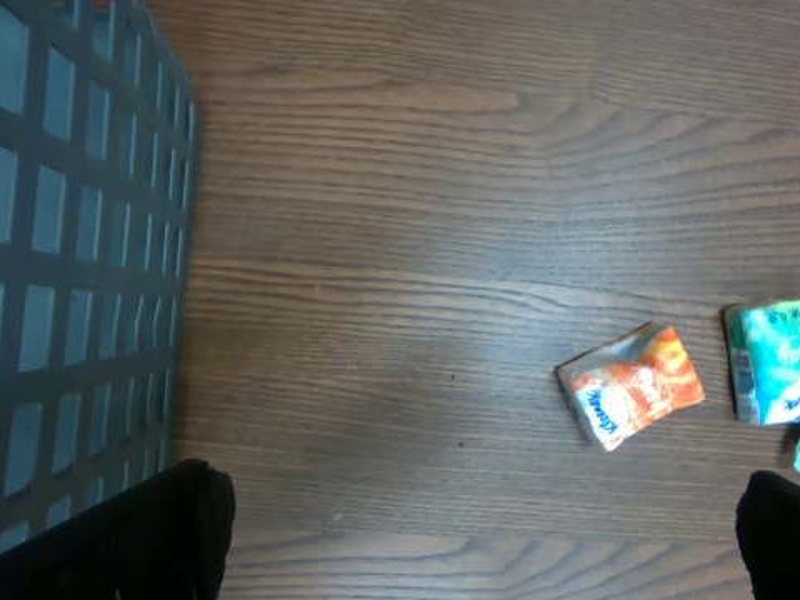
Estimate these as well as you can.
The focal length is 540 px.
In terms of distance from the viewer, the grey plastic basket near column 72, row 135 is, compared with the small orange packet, closer.
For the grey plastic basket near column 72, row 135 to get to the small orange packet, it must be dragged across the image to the right.
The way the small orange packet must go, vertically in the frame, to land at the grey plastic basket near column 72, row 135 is up.
